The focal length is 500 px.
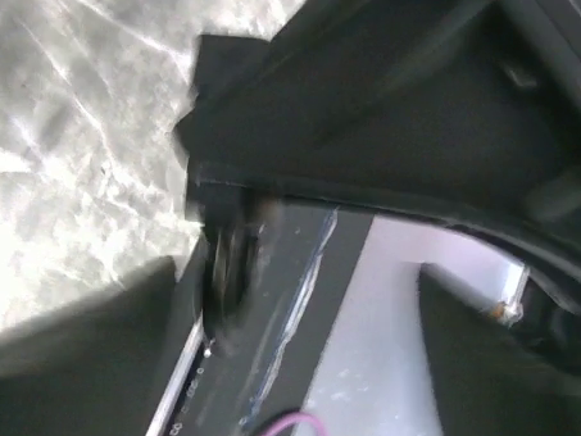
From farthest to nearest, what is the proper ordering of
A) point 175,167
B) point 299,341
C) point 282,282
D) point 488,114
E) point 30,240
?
point 299,341, point 282,282, point 175,167, point 30,240, point 488,114

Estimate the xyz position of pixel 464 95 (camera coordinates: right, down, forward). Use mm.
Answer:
(34, -24, 95)

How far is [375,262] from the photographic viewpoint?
0.438m

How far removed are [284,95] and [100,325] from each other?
0.196 feet

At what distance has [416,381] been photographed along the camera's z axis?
54.7 cm

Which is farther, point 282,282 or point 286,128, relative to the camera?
point 282,282

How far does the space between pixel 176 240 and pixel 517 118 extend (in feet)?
0.755

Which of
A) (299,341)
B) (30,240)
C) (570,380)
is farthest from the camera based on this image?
(299,341)

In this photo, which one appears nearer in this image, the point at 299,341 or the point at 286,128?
the point at 286,128

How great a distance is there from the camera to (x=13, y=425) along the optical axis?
0.072 metres

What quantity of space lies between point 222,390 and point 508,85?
11.68 inches

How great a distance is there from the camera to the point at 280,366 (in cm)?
37.3

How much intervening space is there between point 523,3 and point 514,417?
0.223ft

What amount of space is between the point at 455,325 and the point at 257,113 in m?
0.063

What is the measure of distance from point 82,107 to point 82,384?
17.9cm

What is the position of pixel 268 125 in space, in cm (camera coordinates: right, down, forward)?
(-0.5, -2.0, 10.8)

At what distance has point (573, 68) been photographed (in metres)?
0.080

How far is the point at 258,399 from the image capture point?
14.29 inches

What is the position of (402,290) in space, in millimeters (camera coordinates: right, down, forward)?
(108, 70, 482)

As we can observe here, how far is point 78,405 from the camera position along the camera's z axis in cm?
9.1

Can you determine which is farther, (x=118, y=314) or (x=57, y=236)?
(x=57, y=236)

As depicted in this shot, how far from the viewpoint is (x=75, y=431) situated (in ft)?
0.297

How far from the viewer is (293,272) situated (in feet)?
1.195
